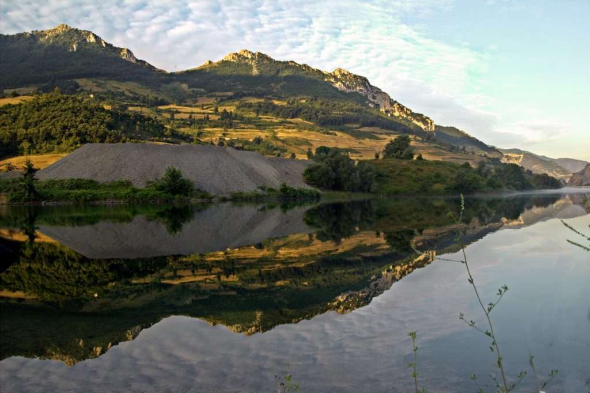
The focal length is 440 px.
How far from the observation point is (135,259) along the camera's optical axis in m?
20.0

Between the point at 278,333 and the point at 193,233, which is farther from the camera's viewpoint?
the point at 193,233

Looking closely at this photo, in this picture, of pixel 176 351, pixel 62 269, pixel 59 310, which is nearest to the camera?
pixel 176 351

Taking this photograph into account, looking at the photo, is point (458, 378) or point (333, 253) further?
point (333, 253)

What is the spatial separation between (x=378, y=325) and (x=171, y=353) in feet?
15.8

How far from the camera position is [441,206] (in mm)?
60594

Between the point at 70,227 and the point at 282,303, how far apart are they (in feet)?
86.6

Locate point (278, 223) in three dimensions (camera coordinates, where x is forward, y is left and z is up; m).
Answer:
(37.91, 1.43, -2.33)

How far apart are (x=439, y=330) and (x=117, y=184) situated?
75.7m

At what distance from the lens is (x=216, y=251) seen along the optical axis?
22266 mm

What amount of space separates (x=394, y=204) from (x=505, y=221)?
29.4 metres

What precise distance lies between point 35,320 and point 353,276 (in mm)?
10167

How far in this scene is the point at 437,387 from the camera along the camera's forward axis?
7129mm

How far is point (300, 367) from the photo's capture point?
313 inches

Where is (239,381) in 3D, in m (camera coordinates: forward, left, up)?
(7.28, 0.92, -3.09)

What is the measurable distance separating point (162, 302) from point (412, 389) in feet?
26.0

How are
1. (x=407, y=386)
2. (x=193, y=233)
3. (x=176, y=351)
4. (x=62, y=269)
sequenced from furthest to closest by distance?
1. (x=193, y=233)
2. (x=62, y=269)
3. (x=176, y=351)
4. (x=407, y=386)

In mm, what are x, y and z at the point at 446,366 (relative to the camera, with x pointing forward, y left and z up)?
(8008, -2778, -3116)

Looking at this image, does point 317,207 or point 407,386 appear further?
point 317,207

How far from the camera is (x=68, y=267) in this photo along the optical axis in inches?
703

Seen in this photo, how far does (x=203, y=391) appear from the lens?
6953mm

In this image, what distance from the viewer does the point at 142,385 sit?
722cm

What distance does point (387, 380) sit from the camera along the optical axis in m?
7.37
